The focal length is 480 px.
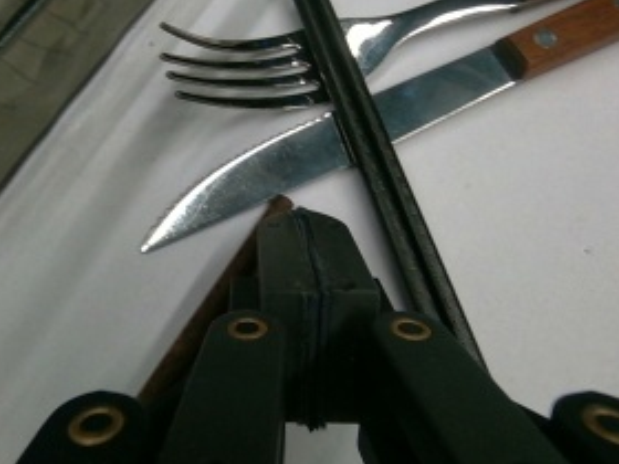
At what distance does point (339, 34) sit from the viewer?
13.0 cm

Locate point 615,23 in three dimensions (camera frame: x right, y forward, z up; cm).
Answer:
(8.1, 13.6, 5.6)

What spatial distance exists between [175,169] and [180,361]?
0.155 feet

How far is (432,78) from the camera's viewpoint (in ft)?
0.427

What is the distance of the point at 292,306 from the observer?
0.243 feet

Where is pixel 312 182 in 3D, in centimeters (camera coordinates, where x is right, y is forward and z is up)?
(0.0, 12.2, 1.3)

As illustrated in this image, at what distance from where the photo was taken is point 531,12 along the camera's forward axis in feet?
0.482

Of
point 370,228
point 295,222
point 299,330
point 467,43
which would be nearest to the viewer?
point 299,330

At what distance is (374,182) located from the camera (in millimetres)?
119

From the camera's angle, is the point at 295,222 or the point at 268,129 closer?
the point at 295,222

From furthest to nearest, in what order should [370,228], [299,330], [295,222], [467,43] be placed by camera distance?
[467,43]
[370,228]
[295,222]
[299,330]

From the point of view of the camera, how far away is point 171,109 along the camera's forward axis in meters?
0.123

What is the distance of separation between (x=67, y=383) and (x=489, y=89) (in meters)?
0.128

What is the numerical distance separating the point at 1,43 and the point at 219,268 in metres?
0.066

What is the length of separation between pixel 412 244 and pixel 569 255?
4.0 cm

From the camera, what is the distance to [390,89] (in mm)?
129

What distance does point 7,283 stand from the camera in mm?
105

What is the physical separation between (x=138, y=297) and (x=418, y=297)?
0.064m

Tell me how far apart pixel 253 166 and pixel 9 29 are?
0.199 ft

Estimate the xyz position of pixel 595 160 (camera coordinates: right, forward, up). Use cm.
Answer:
(7.4, 13.4, 1.9)

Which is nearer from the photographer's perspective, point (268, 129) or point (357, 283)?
point (357, 283)

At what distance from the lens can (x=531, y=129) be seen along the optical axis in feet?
0.442

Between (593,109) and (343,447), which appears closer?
(343,447)
